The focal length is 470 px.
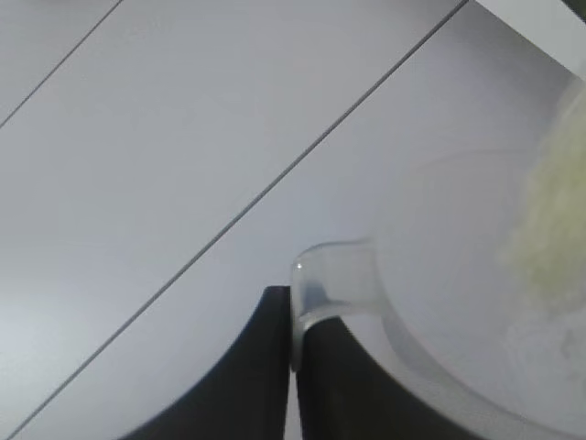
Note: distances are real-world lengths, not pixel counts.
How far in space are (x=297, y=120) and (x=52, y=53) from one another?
0.30 metres

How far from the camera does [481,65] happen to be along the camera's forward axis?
0.50m

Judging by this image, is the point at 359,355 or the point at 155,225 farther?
the point at 155,225

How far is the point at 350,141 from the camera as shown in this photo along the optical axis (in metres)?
0.51

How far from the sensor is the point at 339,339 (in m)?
0.09

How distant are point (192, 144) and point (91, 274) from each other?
176 mm

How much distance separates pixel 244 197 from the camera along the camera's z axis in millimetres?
508

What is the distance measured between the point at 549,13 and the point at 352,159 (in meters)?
0.22

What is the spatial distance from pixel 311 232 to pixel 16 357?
1.106 feet

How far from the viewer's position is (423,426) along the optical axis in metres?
0.06

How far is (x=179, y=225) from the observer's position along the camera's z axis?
507 millimetres

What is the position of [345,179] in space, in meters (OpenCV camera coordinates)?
(0.050, -0.031, 0.505)

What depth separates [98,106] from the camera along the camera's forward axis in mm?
544

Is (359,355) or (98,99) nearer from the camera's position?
(359,355)

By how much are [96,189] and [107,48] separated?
0.552ft

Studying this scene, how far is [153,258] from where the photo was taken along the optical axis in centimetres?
50.3

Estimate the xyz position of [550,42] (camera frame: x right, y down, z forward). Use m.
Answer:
(0.198, -0.130, 0.374)

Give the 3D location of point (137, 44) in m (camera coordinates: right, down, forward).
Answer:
(-0.187, -0.189, 0.552)

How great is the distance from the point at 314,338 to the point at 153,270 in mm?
439

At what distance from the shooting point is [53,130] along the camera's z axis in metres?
0.54
